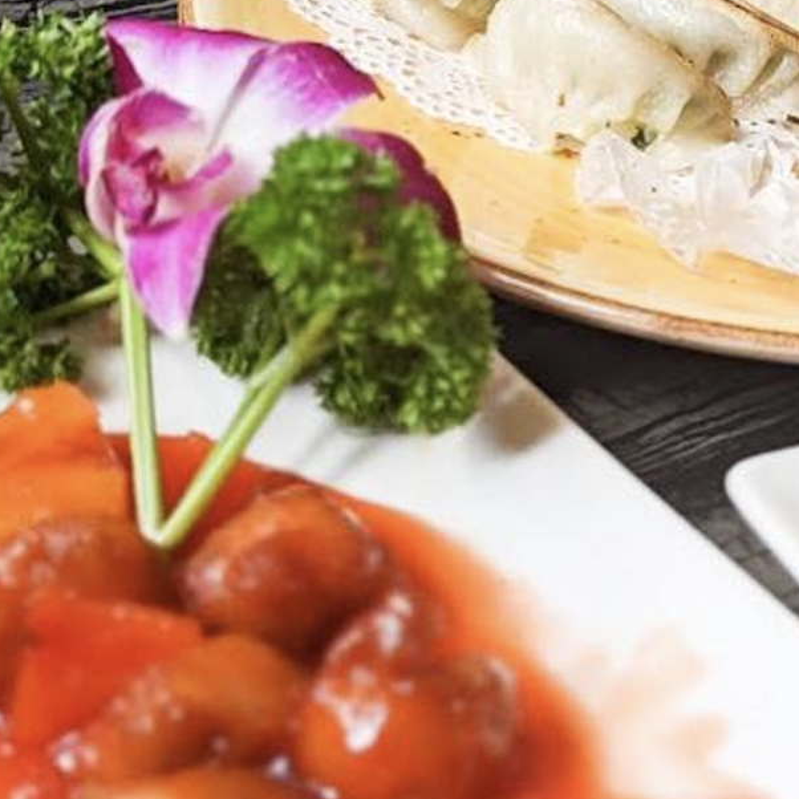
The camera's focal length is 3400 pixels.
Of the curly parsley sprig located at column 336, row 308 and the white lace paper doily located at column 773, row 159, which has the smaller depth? the curly parsley sprig
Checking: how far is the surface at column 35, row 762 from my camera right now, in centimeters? 60.6 centimeters
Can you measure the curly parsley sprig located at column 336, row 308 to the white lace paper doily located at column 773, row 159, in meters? 0.171 meters
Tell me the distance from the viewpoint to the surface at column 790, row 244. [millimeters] 759 millimeters
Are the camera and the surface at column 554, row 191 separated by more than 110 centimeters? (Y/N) N
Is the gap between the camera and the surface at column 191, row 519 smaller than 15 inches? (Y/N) N
